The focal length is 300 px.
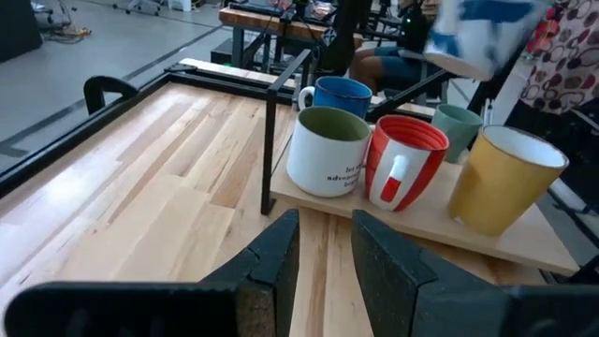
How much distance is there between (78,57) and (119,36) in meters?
0.863

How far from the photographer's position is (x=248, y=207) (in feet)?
1.407

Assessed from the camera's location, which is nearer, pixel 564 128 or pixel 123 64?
pixel 564 128

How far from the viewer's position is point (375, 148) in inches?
14.31

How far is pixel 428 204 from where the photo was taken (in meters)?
0.429

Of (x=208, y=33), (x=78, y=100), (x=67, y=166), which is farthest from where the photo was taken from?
(x=208, y=33)

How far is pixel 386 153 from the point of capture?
34.7 cm

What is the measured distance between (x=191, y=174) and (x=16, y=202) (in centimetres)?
20.7

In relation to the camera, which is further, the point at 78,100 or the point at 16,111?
the point at 78,100

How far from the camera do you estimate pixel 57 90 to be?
235.1 centimetres

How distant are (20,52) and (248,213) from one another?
3.579 metres

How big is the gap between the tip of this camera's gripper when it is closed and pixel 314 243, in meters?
0.296

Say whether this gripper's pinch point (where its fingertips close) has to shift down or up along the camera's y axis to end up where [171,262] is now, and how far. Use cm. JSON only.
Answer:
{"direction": "down", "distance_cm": 8.3}

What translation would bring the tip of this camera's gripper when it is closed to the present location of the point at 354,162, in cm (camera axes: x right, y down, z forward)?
(5.4, -3.0, 25.9)

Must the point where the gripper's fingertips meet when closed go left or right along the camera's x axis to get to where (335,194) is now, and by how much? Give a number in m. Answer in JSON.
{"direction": "right", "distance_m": 0.034}

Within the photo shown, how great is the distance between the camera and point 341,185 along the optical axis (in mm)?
384

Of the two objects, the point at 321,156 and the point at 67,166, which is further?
the point at 67,166

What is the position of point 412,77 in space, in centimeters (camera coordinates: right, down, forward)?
(75.5, -63.9, 205.6)

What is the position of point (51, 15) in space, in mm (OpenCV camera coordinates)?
(-2861, -1785, 3443)

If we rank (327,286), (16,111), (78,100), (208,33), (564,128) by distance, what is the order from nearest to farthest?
1. (327,286)
2. (564,128)
3. (16,111)
4. (78,100)
5. (208,33)

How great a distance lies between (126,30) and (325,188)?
4473 mm

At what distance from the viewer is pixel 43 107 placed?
2.124 m

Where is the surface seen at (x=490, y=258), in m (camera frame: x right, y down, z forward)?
(0.267, 0.124, 0.424)

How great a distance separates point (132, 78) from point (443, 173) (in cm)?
299.1

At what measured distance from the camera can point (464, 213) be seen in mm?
393

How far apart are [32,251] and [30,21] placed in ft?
12.001

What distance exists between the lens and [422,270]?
6.4cm
